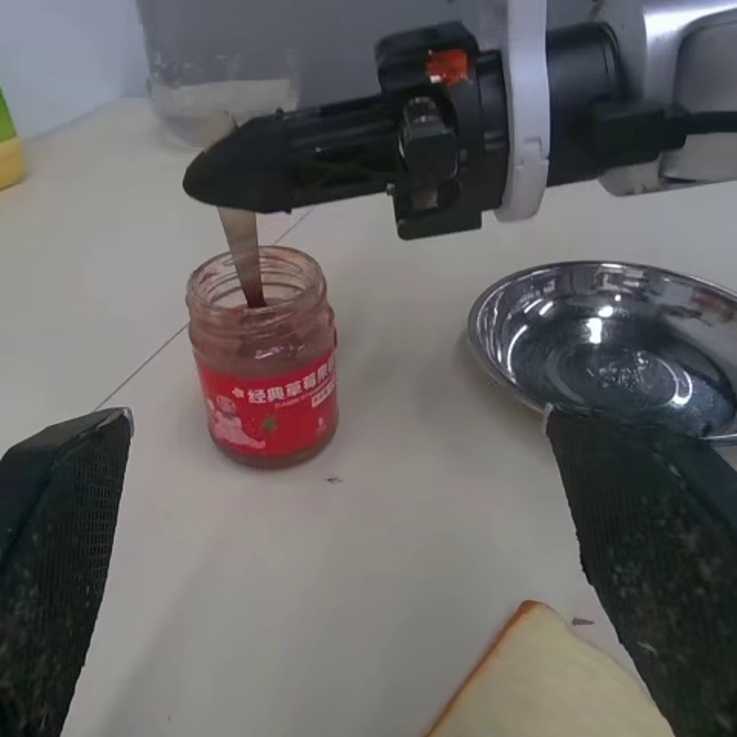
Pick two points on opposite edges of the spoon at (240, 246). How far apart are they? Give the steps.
Actual size ~ 3.6 cm
Endpoints: (236, 210), (248, 306)
Apparent size = sqrt((248 - 236)**2 + (306 - 210)**2) = 97 px
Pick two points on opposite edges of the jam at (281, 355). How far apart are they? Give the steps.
Actual size ~ 5.3 cm
Endpoints: (197, 369), (334, 347)
Apparent size = sqrt((334 - 197)**2 + (369 - 347)**2) = 139 px
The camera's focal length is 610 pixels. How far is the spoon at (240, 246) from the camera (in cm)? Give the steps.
Distance from the camera = focal length * actual size / apparent size = 610 * 3.6 / 97 = 22.6 cm
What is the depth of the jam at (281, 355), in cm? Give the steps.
Distance from the camera = focal length * actual size / apparent size = 610 * 5.3 / 139 = 23.3 cm
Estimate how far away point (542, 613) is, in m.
0.199
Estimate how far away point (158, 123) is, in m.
0.704
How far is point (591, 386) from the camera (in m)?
0.280
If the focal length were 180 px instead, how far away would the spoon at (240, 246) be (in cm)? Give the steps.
Distance from the camera = focal length * actual size / apparent size = 180 * 3.6 / 97 = 6.7 cm
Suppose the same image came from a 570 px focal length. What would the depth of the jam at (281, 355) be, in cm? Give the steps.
Distance from the camera = focal length * actual size / apparent size = 570 * 5.3 / 139 = 21.7 cm
